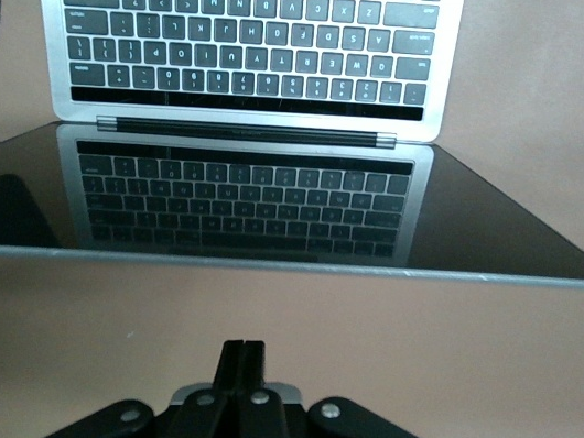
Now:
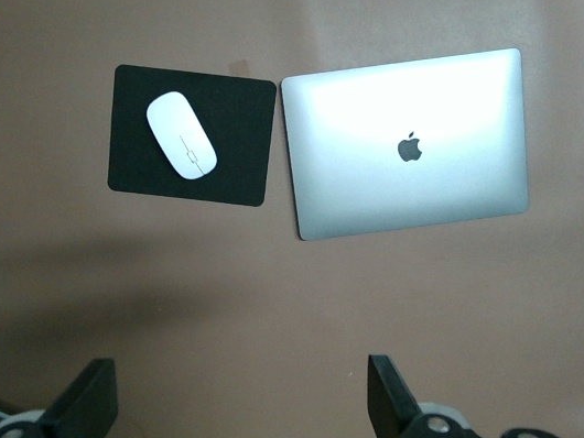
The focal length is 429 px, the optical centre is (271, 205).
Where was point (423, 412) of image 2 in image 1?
on the gripper
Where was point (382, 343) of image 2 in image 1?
[180, 300]
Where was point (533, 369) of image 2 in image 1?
[393, 368]
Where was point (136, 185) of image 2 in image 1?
out of view
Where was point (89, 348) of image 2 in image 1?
out of view
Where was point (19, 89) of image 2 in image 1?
out of view
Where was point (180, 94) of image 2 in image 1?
out of view
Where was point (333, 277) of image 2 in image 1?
hidden
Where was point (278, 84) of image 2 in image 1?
out of view
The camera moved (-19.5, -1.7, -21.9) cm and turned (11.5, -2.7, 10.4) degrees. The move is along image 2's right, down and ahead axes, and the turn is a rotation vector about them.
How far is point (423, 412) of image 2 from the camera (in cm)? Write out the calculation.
In image 1: it moves with the camera, so can't triangulate
Estimated depth ~ 11.5 cm
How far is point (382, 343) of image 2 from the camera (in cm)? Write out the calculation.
In image 1: (180, 300)
Lens distortion: small
With the camera's turn undone = (180, 300) rotated by (-11.5, 2.7, -10.4) degrees = (223, 409)
Shift in x = 223 - 382 = -159 px
Pixels from centre = 223 - 271 = -48 px
Depth = (focal length * move right - pixels from centre * move ahead) / shift = (429 * (-19.5) - (-48) * (-21.9)) / (-159) = (-8365.5 - 1051.2) / (-159) = -9416.7 / (-159) = 59.2 cm
